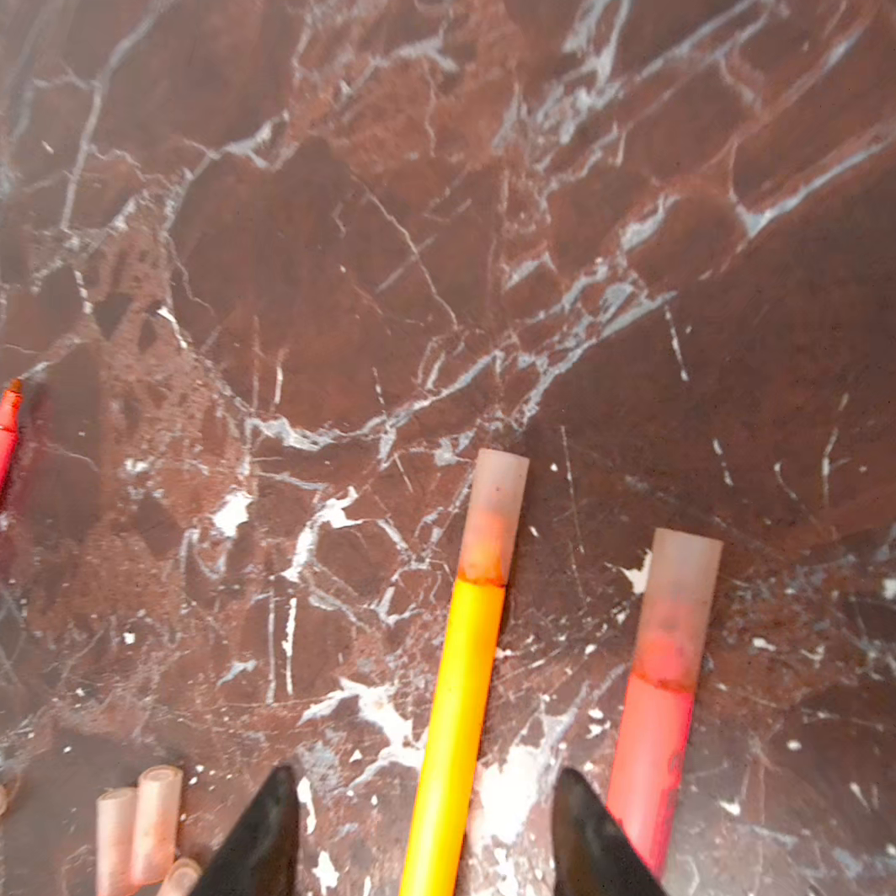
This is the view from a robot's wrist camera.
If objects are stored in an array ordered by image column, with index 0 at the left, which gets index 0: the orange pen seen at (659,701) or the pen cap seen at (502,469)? the pen cap
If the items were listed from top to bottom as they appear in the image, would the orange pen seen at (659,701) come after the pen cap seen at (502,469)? yes
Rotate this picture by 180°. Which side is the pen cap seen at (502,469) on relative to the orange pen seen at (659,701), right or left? right
